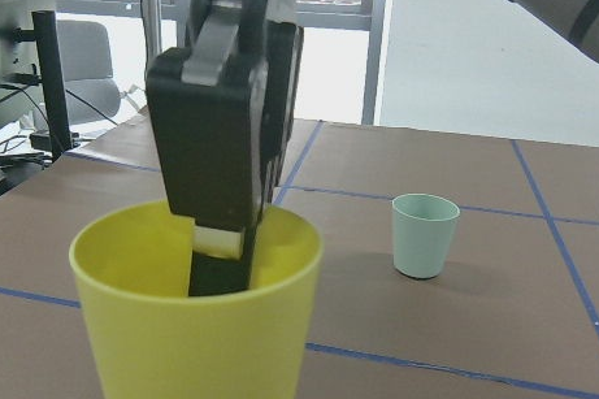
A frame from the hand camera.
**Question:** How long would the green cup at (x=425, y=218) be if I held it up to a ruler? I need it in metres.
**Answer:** 0.105 m

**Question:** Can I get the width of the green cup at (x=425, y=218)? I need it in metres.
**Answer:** 0.068 m

